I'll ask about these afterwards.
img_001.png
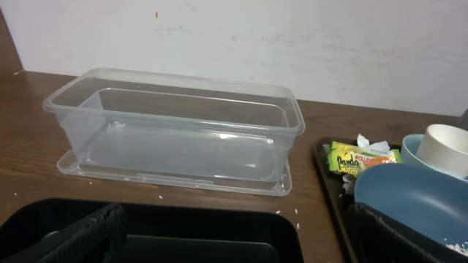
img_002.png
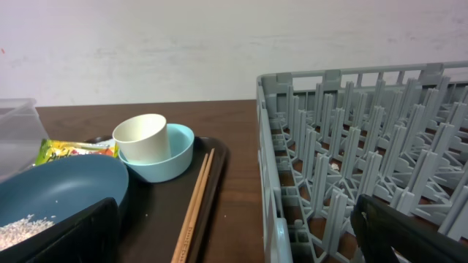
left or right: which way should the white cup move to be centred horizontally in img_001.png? left
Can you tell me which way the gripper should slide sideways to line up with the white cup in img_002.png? left
